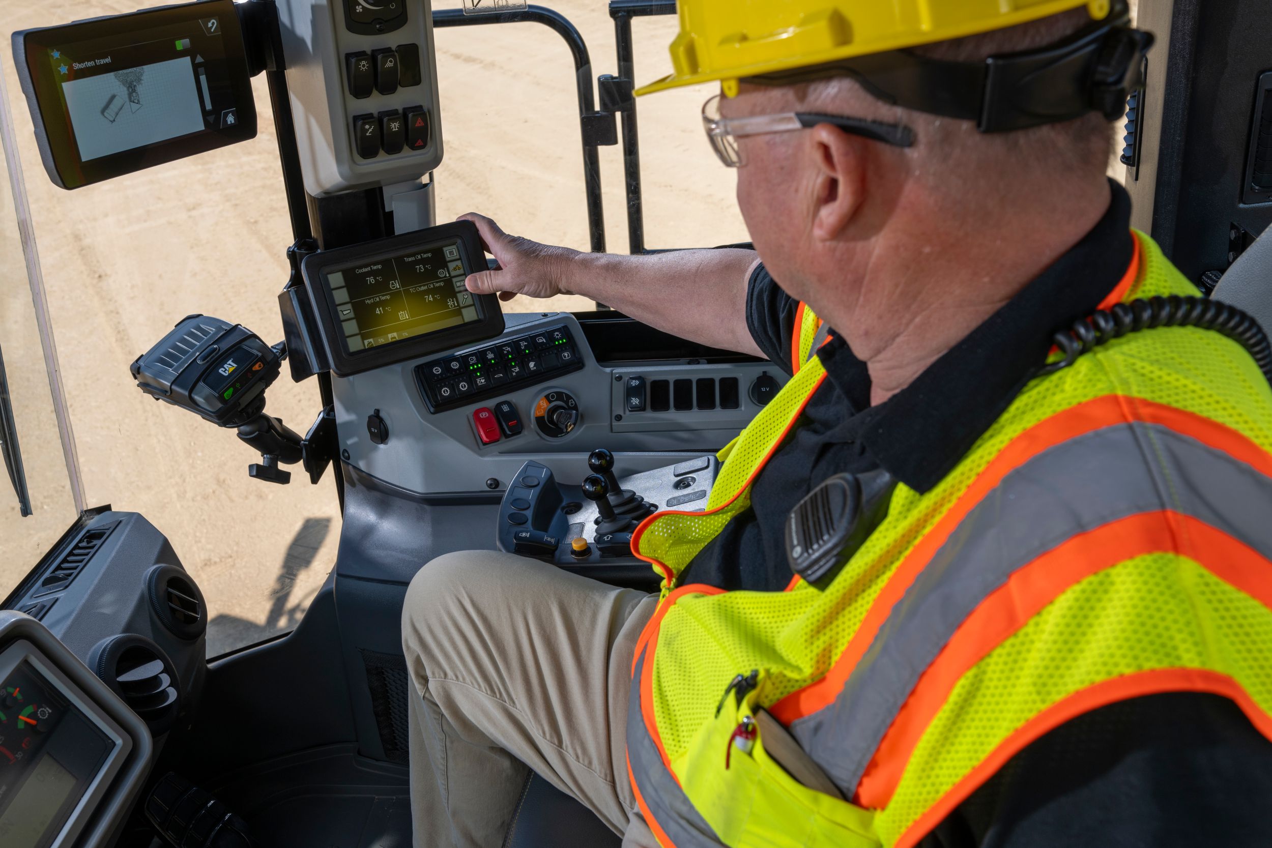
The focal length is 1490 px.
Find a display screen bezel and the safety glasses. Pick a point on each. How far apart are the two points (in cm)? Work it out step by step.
Display screen bezel: pixel (413, 344), depth ≈ 159.1 cm
Safety glasses: pixel (789, 122), depth ≈ 99.0 cm
Difference in the image plane ≈ 35.7 cm
Depth difference = 159.1 − 99.0 = 60.1 cm
Straight-line distance = √(difference in the image plane² + depth difference²) = √(35.7² + 60.1²) = 69.9 cm
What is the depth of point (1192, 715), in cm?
85.8
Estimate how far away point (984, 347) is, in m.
0.965
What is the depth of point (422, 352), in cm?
159.3
